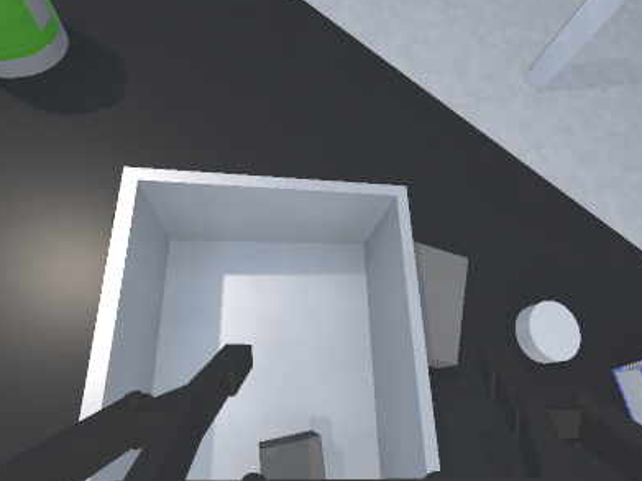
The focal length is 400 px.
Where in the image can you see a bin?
(275, 296)

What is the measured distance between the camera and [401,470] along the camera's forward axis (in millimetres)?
199

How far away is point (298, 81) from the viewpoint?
0.336m

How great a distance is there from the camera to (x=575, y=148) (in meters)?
1.468

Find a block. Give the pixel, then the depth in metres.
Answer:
(293, 457), 0.199 metres

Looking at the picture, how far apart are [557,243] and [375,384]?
0.204 metres

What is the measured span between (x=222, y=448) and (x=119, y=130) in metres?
0.217

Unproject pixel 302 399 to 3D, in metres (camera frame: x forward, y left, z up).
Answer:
(0.245, 0.008, -0.096)

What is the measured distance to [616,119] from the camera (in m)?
1.574

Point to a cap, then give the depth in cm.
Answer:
(547, 332), 26.4 cm

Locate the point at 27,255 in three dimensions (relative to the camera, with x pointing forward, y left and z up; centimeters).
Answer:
(26.1, 16.3, -0.9)

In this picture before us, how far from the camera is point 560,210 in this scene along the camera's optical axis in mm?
328

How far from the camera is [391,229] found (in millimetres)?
224

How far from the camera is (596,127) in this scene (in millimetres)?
1534

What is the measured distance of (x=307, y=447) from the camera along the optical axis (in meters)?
0.201

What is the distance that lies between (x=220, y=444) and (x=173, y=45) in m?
0.288
